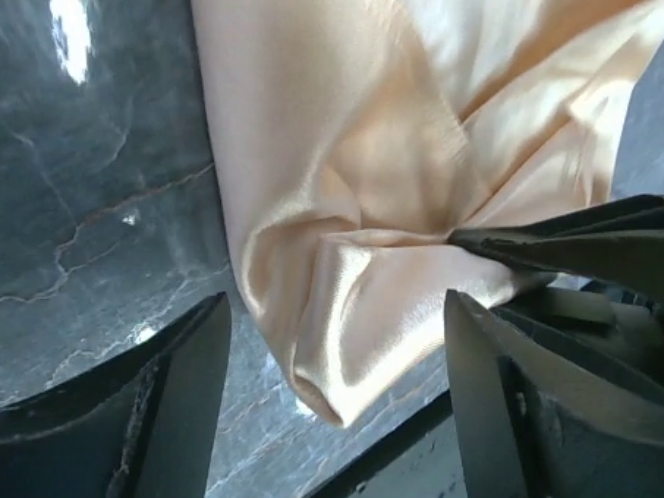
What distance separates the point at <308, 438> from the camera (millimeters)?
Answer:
234 millimeters
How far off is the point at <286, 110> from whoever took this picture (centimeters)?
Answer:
15.2 centimeters
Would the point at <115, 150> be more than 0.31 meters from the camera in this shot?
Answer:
No
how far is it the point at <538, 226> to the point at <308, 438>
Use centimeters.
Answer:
12.2 centimeters
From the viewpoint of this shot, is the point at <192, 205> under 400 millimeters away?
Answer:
Yes
